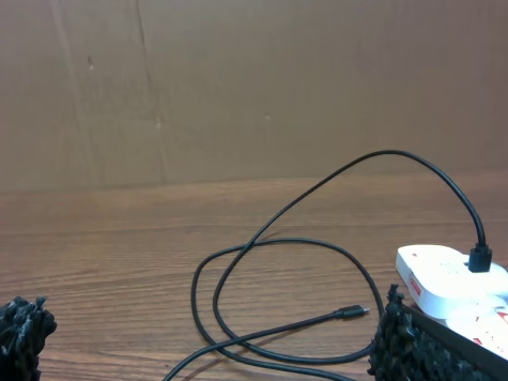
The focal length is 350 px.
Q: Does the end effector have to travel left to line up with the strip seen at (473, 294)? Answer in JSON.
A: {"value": false}
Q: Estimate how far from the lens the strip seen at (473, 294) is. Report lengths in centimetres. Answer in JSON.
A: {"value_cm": 27}
